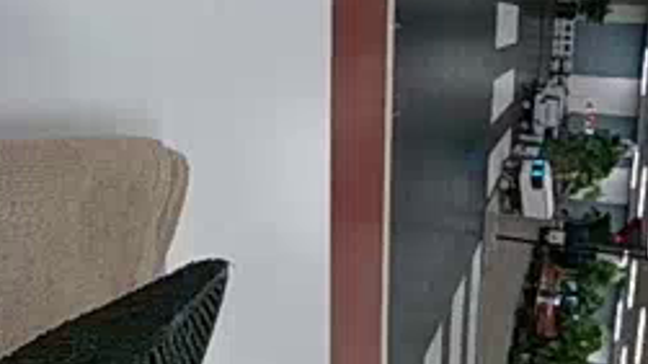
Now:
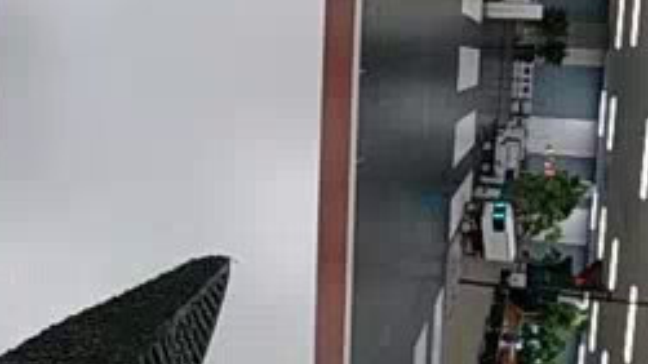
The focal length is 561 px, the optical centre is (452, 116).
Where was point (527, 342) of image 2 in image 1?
[565, 298]
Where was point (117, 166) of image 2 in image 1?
[103, 79]
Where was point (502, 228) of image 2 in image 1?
[540, 186]
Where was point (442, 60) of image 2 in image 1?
[479, 17]
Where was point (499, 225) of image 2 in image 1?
[537, 184]
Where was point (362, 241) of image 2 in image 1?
[399, 196]
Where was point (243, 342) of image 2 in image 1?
[251, 267]
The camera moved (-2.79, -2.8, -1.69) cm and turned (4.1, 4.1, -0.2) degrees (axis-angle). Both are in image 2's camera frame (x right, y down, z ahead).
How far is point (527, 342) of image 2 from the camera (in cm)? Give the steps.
Same point in image 1: (565, 298)
Lens distortion: small
Without the rotation = (565, 298) rotated by (-4.1, -4.1, 0.2) degrees = (525, 341)
Disparity in x = 525 - 527 = -2 px, too small to triangulate
Estimated depth ≈ 1208.7 cm
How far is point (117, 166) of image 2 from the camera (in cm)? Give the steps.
Same point in image 1: (103, 79)
Lens distortion: small
Without the rotation = (103, 79) rotated by (-4.1, -4.1, 0.2) degrees = (46, 117)
Disparity in x = 46 - 117 = -71 px
Pixels from centre = 46 - 452 = -406 px
Depth = (focal length * move right - pixels from centre * move ahead) / disparity = (561 * (-2.79) - (-406) * (-1.69)) / (-71) = (-1565.19 - 686.14) / (-71) = -2251.33 / (-71) = 31.7 cm
